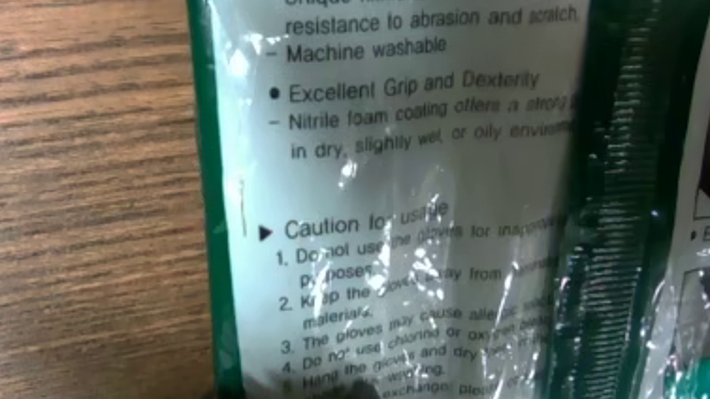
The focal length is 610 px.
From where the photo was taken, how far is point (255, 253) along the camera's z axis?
85 millimetres

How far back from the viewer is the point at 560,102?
0.290 feet

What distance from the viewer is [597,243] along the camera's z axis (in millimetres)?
98

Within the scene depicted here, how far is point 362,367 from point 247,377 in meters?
0.02

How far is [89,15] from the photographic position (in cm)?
7.6

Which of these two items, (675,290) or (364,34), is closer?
(364,34)

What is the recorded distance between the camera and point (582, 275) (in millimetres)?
99

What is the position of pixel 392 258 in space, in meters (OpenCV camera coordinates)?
(0.005, 0.009, 0.089)

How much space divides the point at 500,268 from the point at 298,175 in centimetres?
3.4

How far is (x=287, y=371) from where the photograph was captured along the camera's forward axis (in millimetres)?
91

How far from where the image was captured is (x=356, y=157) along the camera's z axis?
8.3cm

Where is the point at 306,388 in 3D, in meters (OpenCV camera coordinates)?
(-0.008, 0.029, 0.092)

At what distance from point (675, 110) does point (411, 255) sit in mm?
45

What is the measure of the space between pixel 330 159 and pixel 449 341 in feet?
0.12

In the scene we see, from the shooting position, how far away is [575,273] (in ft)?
0.32

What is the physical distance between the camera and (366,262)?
8.8 cm

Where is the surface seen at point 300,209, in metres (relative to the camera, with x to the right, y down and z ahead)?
(-0.008, 0.001, 0.084)

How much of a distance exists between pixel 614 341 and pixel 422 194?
4.4cm

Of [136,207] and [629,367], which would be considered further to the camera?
[629,367]

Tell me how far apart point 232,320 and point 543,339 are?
5.0 centimetres
